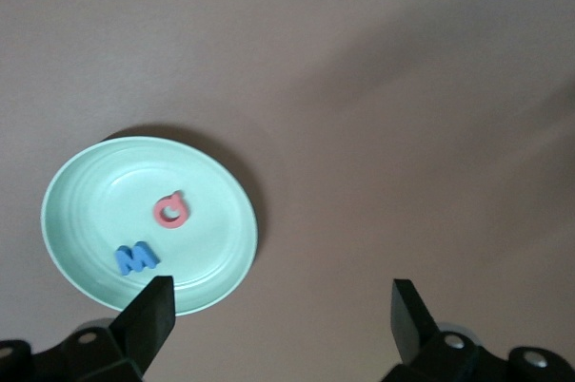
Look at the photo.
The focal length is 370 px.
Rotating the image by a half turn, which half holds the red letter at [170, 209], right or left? right
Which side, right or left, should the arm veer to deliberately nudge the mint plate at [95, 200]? left
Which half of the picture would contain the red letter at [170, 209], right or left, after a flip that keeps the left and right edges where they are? left
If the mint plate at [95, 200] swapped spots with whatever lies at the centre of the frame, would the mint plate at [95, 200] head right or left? right
